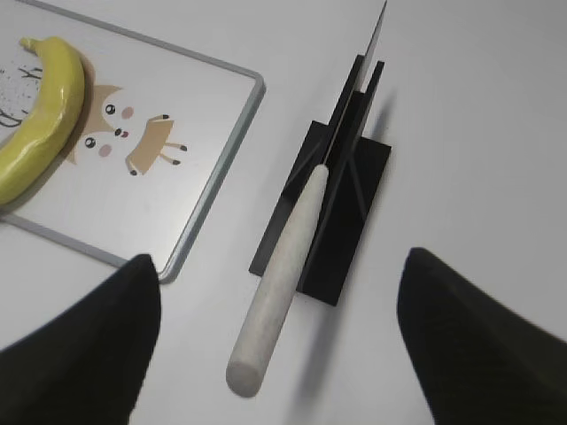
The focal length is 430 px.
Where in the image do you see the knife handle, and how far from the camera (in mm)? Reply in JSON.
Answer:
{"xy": [283, 266], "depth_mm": 225}

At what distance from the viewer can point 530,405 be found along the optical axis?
6.3 centimetres

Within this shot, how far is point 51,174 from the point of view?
39.5 cm

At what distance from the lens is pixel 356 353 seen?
0.344m

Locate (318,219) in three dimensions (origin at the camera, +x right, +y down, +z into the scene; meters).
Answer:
(0.020, 0.014, 0.261)

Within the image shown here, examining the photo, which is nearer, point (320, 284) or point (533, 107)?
point (320, 284)

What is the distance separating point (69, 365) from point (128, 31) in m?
0.438

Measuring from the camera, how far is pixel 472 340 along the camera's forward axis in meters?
0.082

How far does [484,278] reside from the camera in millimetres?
362

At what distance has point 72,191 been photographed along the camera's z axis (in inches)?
15.32

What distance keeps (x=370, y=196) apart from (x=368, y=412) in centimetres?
17.2

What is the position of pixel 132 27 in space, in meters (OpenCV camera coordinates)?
(-0.158, -0.175, 0.453)

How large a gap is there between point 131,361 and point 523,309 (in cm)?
34.3

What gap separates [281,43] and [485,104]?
0.208m

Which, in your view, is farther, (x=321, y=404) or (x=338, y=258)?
(x=338, y=258)

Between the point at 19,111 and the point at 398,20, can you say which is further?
the point at 398,20

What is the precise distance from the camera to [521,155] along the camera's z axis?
39.8 centimetres

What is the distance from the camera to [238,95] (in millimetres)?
419
